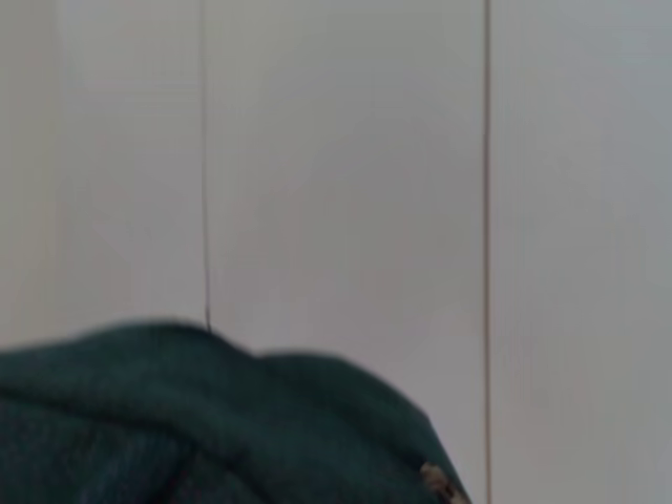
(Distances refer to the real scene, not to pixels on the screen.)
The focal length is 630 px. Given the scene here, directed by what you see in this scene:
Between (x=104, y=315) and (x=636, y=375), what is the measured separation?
738mm

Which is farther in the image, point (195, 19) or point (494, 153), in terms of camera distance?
point (195, 19)

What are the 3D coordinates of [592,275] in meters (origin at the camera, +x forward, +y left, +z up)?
(0.421, -0.164, -0.014)

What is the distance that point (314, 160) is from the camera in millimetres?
604

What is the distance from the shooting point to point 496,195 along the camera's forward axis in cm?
46.5

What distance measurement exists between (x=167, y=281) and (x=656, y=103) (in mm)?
591

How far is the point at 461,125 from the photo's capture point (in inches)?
19.13

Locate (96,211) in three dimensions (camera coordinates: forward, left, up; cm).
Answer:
(93.6, 36.1, 6.2)

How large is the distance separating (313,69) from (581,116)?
27.1 cm

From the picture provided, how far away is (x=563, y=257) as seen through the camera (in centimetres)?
43.4

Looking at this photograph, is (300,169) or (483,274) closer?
(483,274)

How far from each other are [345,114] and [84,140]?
54.9 cm

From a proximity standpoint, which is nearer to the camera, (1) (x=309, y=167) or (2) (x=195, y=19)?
(1) (x=309, y=167)

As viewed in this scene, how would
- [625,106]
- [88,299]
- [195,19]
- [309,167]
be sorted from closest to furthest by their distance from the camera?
1. [625,106]
2. [309,167]
3. [195,19]
4. [88,299]

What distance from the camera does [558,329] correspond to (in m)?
0.435

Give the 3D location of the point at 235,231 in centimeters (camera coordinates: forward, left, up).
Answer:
(69.6, 11.8, 2.4)

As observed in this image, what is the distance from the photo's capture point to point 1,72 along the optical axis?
1.209 m

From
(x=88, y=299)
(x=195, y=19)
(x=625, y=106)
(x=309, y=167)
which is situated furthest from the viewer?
(x=88, y=299)

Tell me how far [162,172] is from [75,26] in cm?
35.1

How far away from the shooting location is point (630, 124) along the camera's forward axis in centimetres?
40.7

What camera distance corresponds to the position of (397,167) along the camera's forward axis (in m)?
0.530

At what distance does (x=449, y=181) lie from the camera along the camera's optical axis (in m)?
0.492

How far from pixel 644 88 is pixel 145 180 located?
0.622 m
